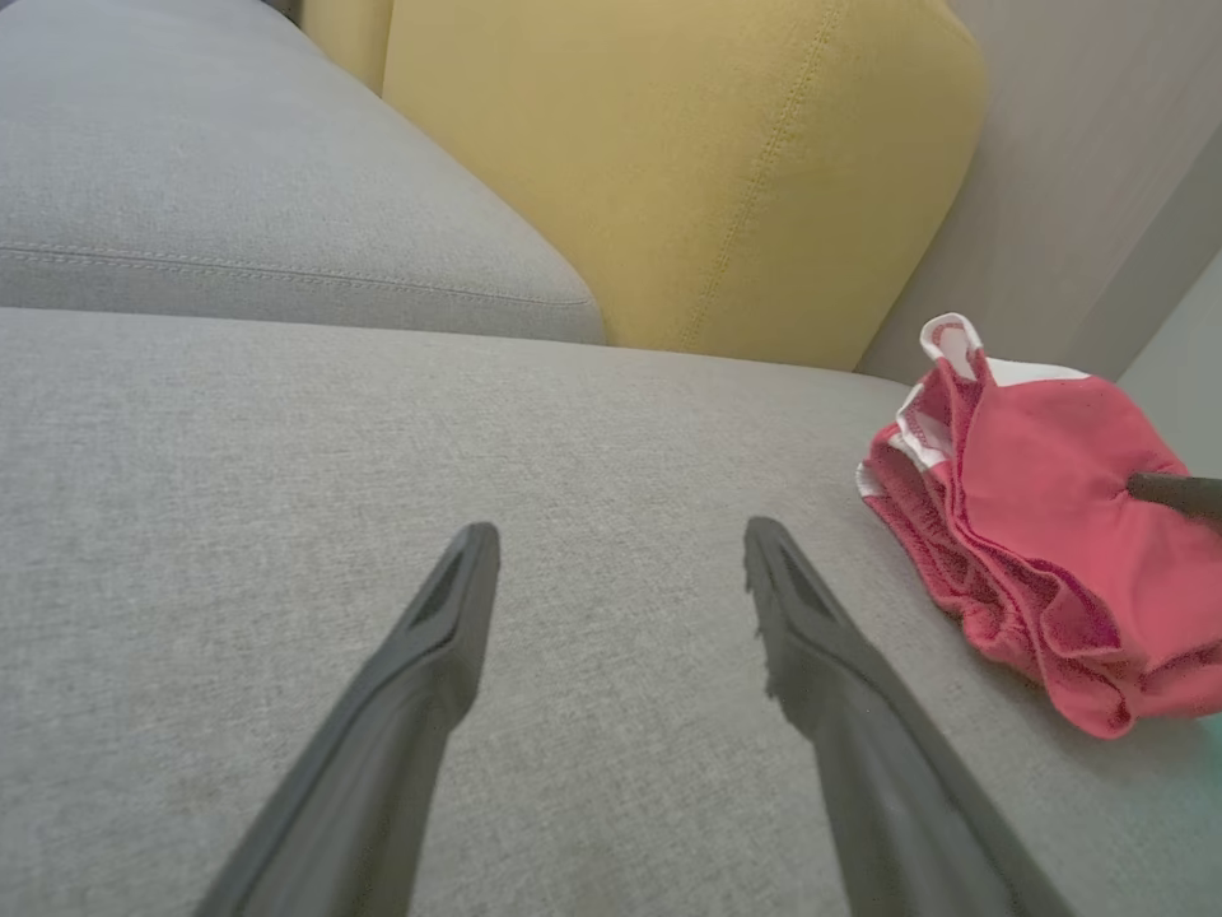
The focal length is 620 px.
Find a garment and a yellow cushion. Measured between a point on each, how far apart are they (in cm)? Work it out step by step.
Garment: at (1101, 590), depth ≈ 21.7 cm
Yellow cushion: at (722, 142), depth ≈ 53.5 cm
Offset in the image plane ≈ 34.5 cm
Depth offset = 53.5 − 21.7 = 31.8 cm
Distance = √(offset in the image plane² + depth offset²) = √(34.5² + 31.8²) = 46.9 cm
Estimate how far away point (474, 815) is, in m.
0.127
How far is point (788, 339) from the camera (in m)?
0.645
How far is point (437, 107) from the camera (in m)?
1.012
